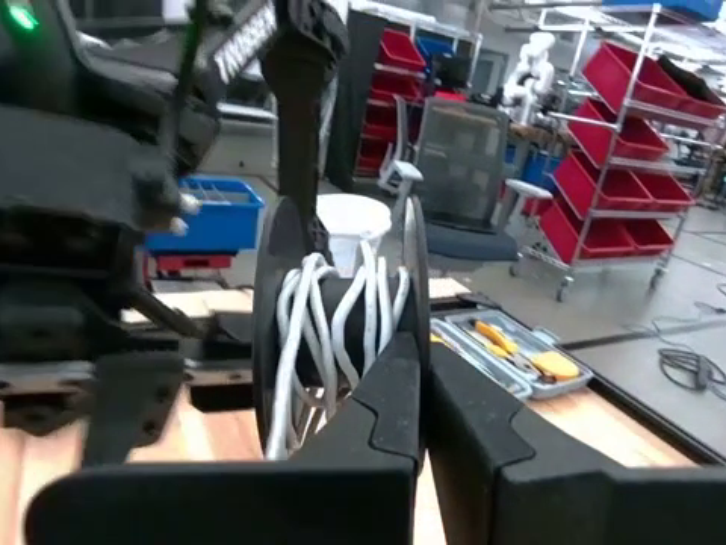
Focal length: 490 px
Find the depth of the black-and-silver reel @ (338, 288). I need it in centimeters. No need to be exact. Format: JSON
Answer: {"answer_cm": 13}
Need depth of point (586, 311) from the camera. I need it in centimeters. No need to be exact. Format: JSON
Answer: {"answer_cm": 306}
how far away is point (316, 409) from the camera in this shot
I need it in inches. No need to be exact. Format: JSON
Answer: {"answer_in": 5}
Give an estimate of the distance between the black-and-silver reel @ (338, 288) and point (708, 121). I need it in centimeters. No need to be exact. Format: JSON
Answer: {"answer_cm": 399}
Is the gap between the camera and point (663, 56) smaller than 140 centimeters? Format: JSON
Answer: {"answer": false}
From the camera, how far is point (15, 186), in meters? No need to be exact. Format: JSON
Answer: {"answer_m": 0.14}
